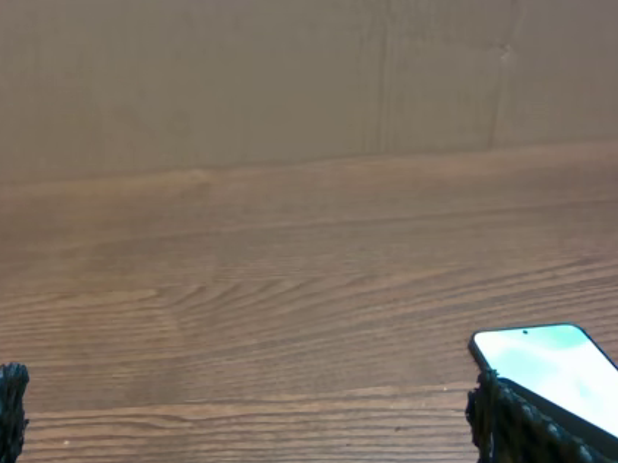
Next, the distance between the plain wall near (222,66) and the point at (317,97). No need to be exact.
121 mm

What depth would a depth sensor at the camera report for the point at (317,97)? No need to be exact.
585 mm

Tell me whether the plain wall near (222,66) is closer to the camera than the point at (370,330). (yes/no)
no

